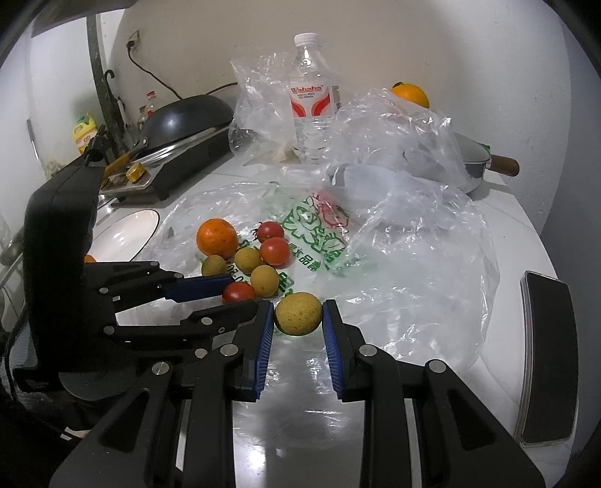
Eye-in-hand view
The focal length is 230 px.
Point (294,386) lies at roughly 13.0 centimeters from the camera.
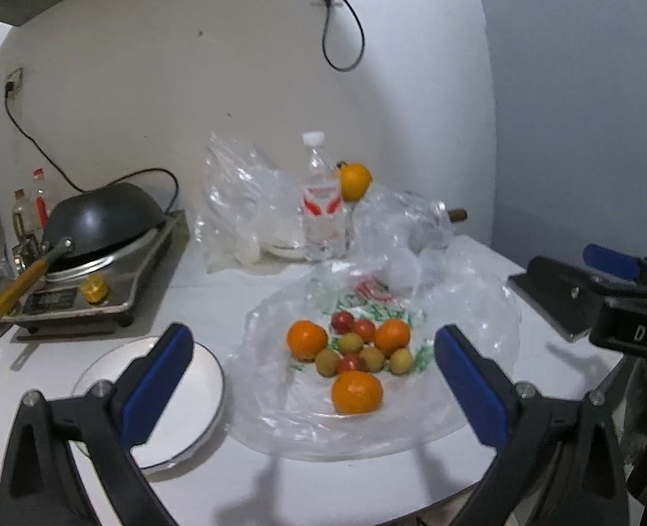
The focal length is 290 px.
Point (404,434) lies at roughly 20.4 centimeters from the camera.
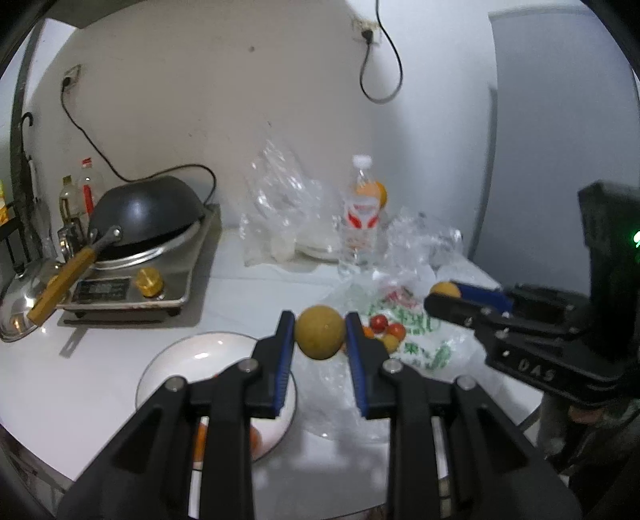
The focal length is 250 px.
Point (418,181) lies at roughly 75.8 centimeters from the camera.
